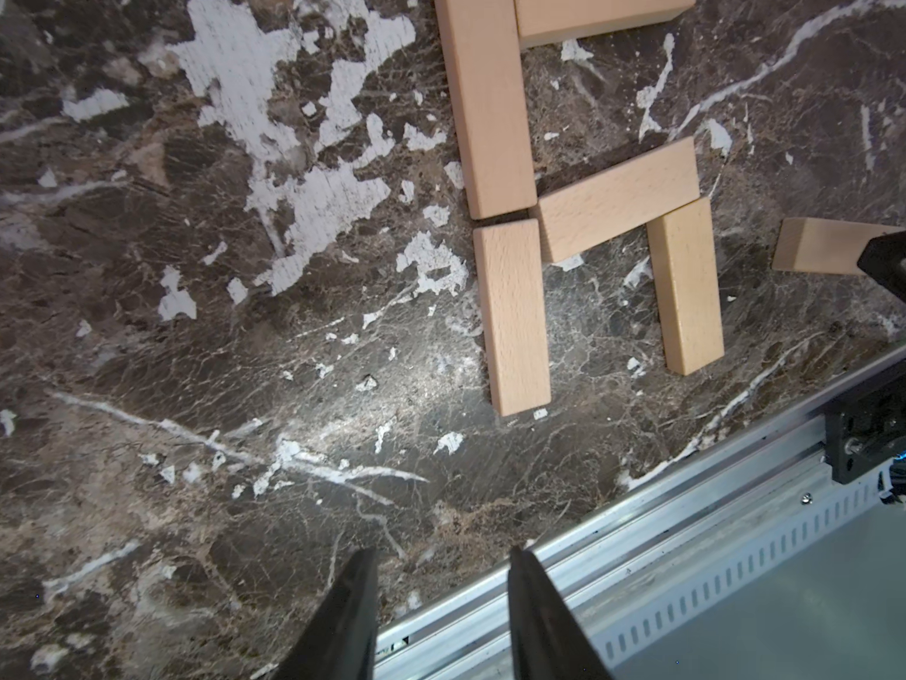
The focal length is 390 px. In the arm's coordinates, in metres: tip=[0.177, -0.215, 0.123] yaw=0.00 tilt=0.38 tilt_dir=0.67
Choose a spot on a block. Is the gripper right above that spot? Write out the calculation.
Block: at (587, 213)
Where the gripper would land: (379, 404)
Offset right in the image ≈ 0.100 m
Offset up in the image ≈ 0.087 m
Image right, in the arm's axes = (cos(yaw), sin(yaw)) = (cos(0.00), sin(0.00)) = (1.000, 0.000)
Image up, in the arm's axes = (-sin(yaw), cos(yaw)) = (0.000, 1.000)
Move = offset right × image right + offset up × image up = 0.100 × (1.000, 0.000) + 0.087 × (0.000, 1.000) = (0.100, 0.087) m
Goal = tip + move = (0.177, -0.215) + (0.100, 0.087) = (0.277, -0.128) m
Distance to move = √(0.100² + 0.087²) = 0.133 m
Lined up (within 0.02 m)? 0.133 ≥ 0.02, so no
